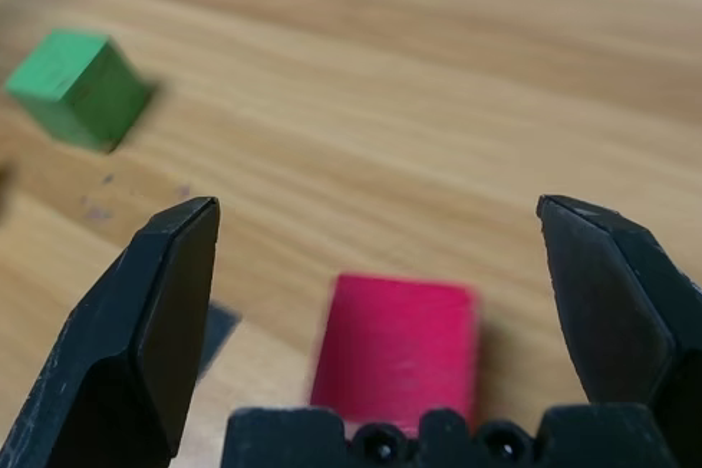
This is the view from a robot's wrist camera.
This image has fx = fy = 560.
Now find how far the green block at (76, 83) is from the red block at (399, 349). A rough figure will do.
About 18cm
